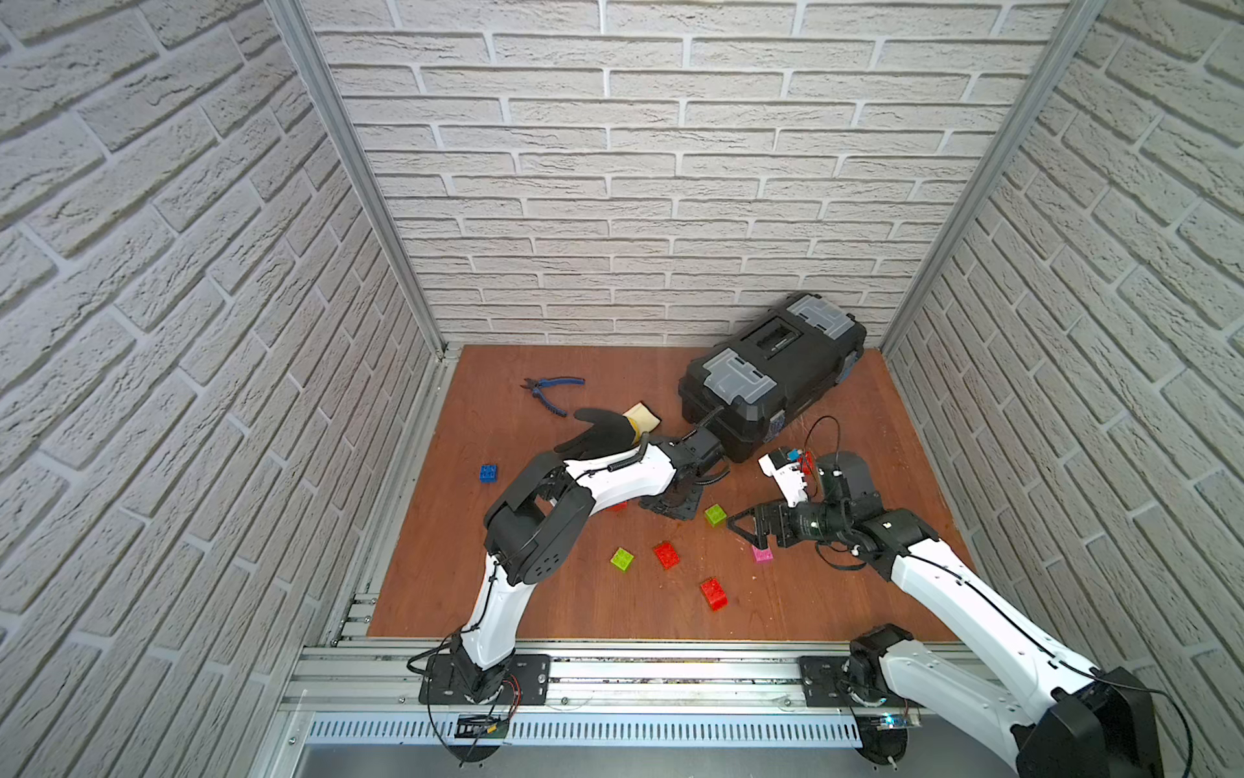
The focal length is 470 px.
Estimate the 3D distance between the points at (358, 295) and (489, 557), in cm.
64.3
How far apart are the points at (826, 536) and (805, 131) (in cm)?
70.8
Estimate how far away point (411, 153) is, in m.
0.889
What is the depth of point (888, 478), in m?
0.998
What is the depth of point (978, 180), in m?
0.900
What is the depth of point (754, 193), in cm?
95.4
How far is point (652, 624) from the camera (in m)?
0.813
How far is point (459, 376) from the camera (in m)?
1.187
